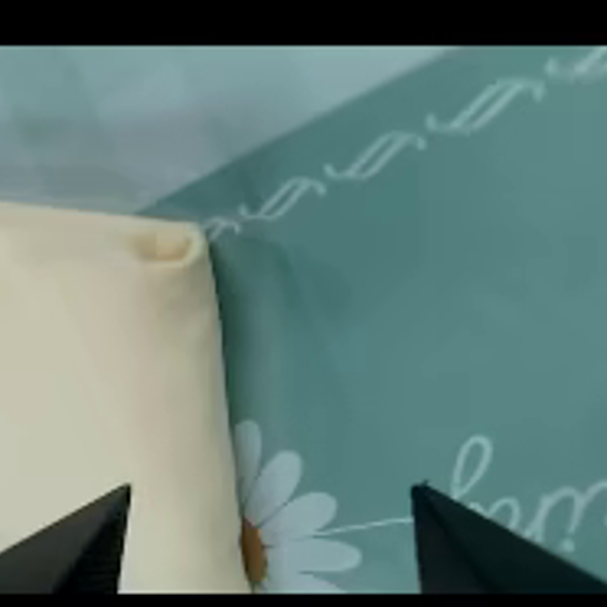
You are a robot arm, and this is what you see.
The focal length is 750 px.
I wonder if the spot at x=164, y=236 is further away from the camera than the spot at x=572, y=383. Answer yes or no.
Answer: Yes
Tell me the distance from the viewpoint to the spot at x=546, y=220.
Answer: ~0.219 metres
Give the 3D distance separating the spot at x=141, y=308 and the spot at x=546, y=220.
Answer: ~0.136 metres
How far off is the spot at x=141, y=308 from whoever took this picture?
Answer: ~0.263 metres
